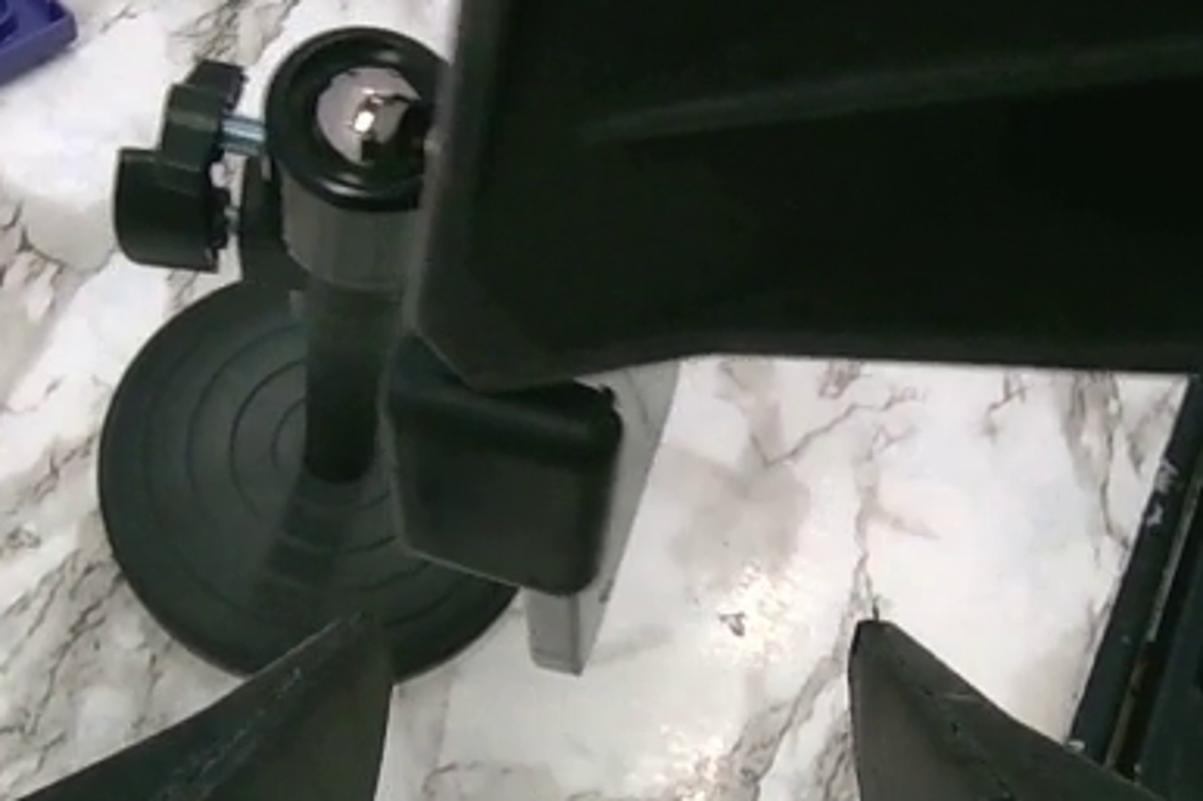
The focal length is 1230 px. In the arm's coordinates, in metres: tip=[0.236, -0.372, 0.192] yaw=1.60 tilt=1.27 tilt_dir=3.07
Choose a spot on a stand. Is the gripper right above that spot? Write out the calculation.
Stand: at (247, 503)
Going straight down, the gripper lands at: (617, 654)
Error right in the picture ≈ -0.051 m
Error up in the picture ≈ 0.074 m
Picture right, in the arm's axes = (cos(yaw), sin(yaw)) = (cos(1.60), sin(1.60)) = (-0.029, 1.000)
Picture up, in the arm's axes = (-sin(yaw), cos(yaw)) = (-1.000, -0.029)
Move = error right × picture right + error up × picture up = -0.051 × (-0.029, 1.000) + 0.074 × (-1.000, -0.029) = (-0.073, -0.053) m
Goal = tip + move = (0.236, -0.372) + (-0.073, -0.053) = (0.163, -0.425) m
Length of the move = √((-0.073)² + (-0.053)²) = 0.090 m
Lined up (within 0.02 m)? 0.090 ≥ 0.02, so no
